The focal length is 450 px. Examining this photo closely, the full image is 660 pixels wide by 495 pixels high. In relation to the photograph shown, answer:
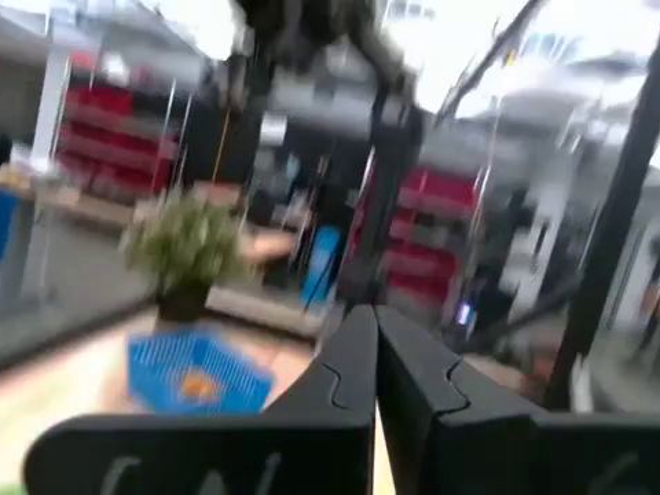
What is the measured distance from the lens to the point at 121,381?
0.526 metres

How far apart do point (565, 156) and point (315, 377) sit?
16.384ft

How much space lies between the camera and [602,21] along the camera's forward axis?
400.4 centimetres

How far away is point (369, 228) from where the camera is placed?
73.6 cm

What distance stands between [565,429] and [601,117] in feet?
16.883

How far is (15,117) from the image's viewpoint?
17.240 ft

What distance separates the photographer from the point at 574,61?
4233 millimetres

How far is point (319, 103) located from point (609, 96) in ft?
9.952

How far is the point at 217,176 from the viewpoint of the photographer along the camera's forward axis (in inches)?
212.68

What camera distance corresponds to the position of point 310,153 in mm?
5237

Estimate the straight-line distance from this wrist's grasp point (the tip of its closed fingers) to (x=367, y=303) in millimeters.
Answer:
636

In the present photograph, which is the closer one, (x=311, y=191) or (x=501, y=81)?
(x=501, y=81)

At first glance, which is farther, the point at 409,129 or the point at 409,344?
the point at 409,129

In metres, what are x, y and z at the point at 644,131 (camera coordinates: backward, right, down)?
(-0.690, 0.495, -0.183)

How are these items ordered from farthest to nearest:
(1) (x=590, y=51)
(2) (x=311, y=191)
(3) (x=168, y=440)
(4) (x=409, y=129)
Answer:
(2) (x=311, y=191) → (1) (x=590, y=51) → (4) (x=409, y=129) → (3) (x=168, y=440)

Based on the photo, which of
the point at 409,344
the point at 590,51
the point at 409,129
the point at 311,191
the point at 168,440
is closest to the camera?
the point at 168,440

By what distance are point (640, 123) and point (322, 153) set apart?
4.639 metres

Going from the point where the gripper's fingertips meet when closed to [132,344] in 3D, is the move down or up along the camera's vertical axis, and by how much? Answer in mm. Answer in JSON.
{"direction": "down", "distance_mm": 91}

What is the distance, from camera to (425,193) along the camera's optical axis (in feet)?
15.525

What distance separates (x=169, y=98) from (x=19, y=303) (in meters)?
3.274

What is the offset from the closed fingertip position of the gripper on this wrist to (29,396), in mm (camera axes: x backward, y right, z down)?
(-340, -316, 131)

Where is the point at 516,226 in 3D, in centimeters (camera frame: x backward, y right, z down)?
(-445.2, 187.7, -21.4)

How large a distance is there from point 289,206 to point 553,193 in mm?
2772

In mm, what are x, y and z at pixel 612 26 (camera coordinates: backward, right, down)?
(-3995, 2572, -2009)

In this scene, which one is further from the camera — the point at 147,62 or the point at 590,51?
the point at 147,62

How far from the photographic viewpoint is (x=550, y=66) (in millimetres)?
4335

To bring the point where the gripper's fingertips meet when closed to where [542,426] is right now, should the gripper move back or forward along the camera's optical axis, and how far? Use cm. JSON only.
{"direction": "back", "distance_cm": 7.3}
